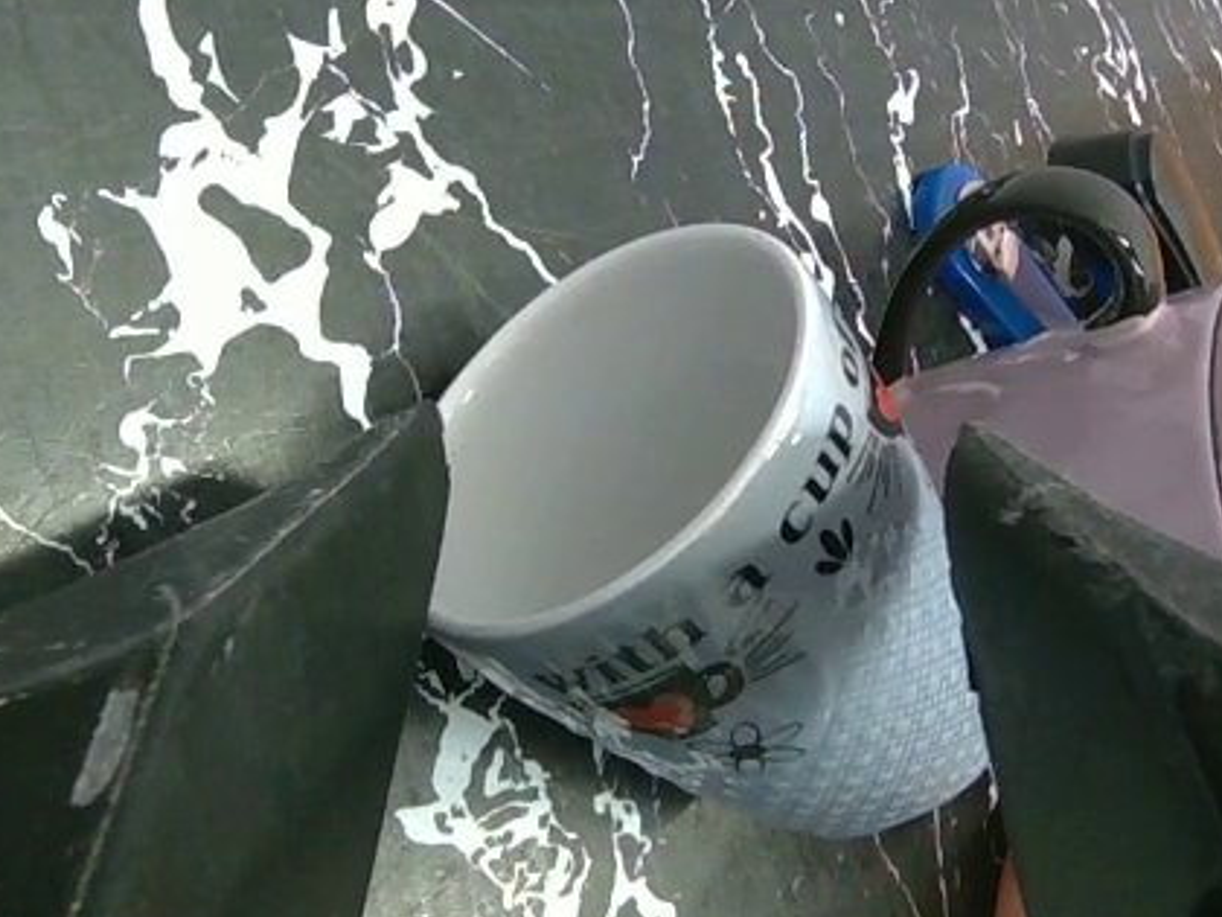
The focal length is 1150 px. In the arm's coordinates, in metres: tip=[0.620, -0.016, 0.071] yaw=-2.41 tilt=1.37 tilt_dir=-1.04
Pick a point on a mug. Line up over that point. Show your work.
Mug: pixel (696, 566)
Where the gripper would land: (690, 449)
Offset right in the picture ≈ -0.012 m
Offset up in the picture ≈ -0.019 m
Picture right, in the arm's axes = (cos(yaw), sin(yaw)) = (cos(-2.41), sin(-2.41)) = (-0.744, -0.668)
Picture up, in the arm's axes = (-sin(yaw), cos(yaw)) = (0.668, -0.744)
Move = offset right · picture right + offset up · picture up = -0.012 · (-0.744, -0.668) + (-0.019) · (0.668, -0.744) = (-0.004, 0.022) m
Goal = tip + move = (0.620, -0.016) + (-0.004, 0.022) = (0.616, 0.006) m
Length of the move = √((-0.004)² + 0.022²) = 0.022 m
Lined up to begin with (within 0.02 m)? 0.022 ≥ 0.02, so no
